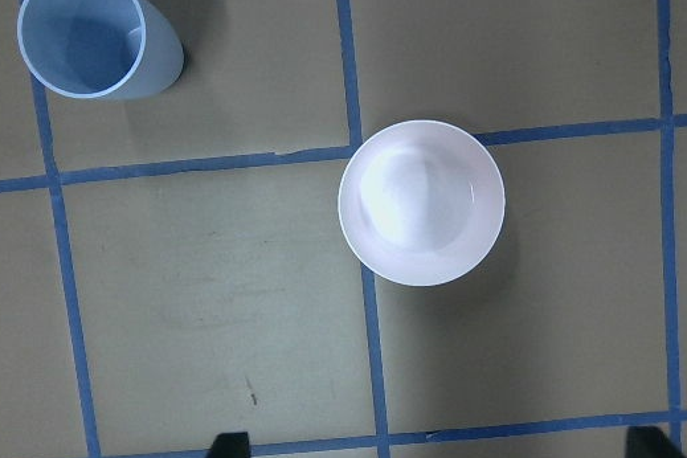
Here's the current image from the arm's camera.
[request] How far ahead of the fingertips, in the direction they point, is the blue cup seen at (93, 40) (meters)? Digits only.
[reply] 0.307
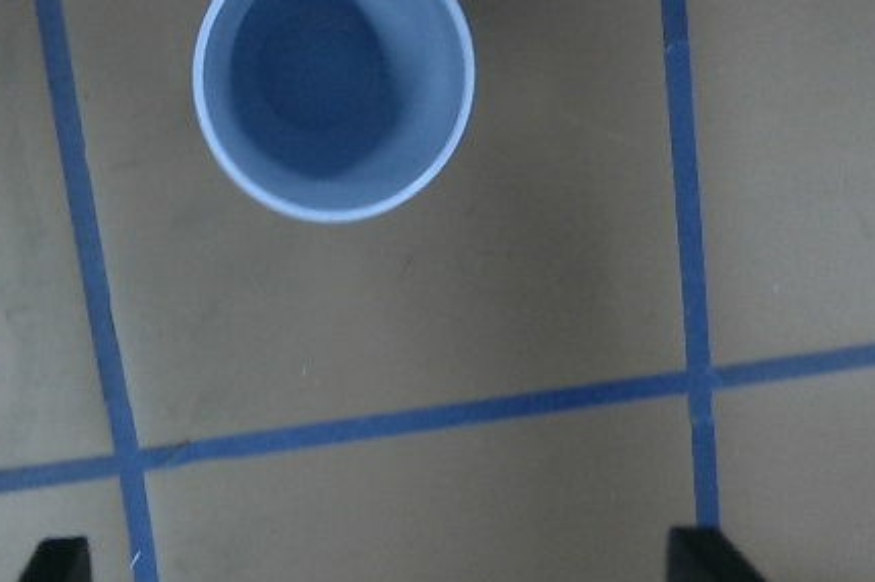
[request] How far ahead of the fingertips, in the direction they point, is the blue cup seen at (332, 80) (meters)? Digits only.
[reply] 0.212
